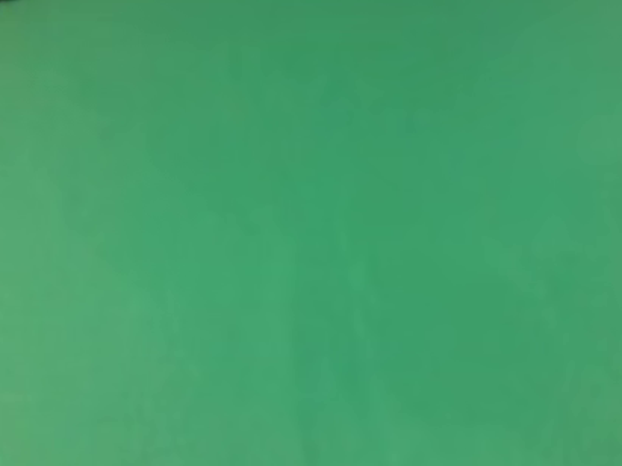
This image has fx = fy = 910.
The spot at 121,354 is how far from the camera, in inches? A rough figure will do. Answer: Approx. 16 in
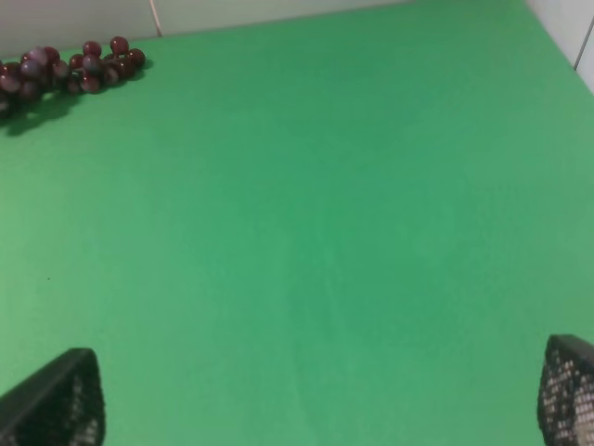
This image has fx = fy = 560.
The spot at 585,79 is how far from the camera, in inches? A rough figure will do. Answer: Approx. 21 in
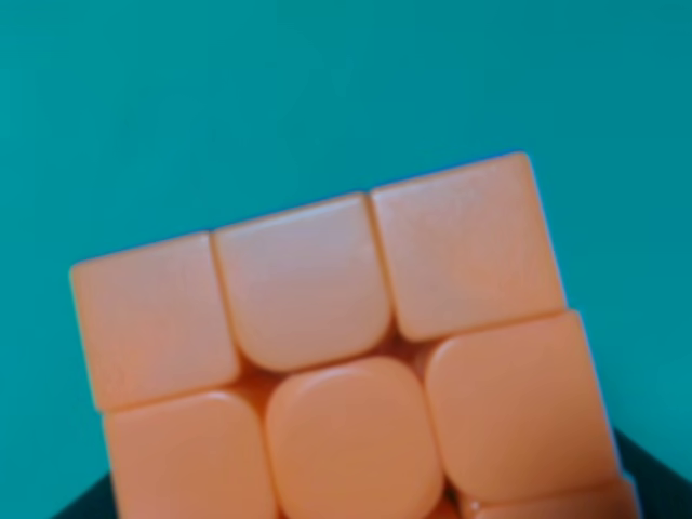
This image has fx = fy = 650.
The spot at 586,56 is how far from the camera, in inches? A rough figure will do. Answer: Approx. 8 in
